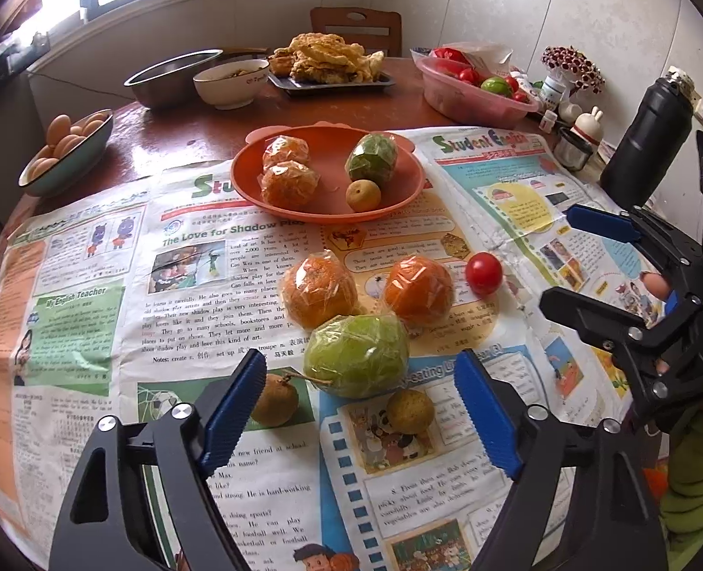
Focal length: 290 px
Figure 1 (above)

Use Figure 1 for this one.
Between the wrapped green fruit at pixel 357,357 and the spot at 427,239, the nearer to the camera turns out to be the wrapped green fruit at pixel 357,357.
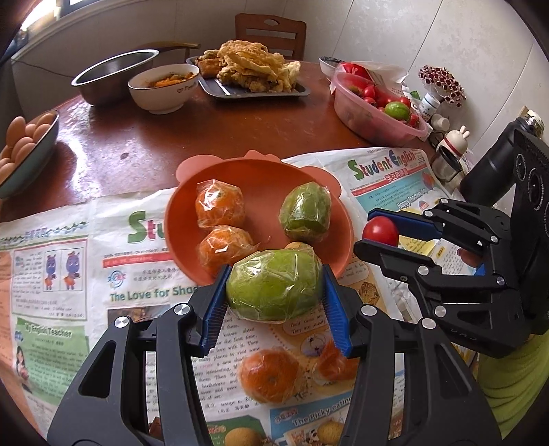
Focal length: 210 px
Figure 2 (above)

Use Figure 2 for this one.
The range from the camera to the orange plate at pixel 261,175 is 207 millimetres.
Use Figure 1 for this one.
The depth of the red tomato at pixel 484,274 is 176 millimetres.
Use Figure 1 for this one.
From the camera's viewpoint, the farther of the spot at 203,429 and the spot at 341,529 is the spot at 341,529.
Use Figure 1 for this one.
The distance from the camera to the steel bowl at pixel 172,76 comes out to 288 millimetres.
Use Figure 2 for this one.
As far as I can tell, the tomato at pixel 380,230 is 128 millimetres from the camera.
